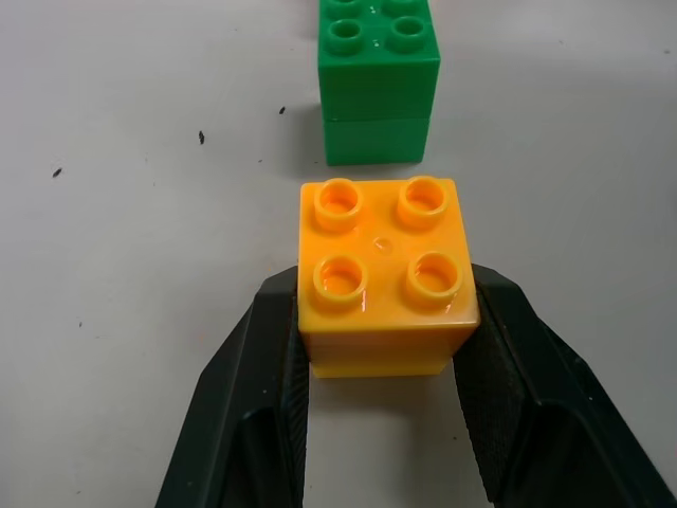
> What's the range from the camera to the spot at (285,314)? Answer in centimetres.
7.5 cm.
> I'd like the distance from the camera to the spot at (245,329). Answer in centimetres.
7.2 cm.
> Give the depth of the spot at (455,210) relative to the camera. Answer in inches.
3.4 in.
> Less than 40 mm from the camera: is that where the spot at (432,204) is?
No.
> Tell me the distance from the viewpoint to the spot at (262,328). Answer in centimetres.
7.2 cm.
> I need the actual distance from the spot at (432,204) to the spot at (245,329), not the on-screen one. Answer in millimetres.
45 mm.
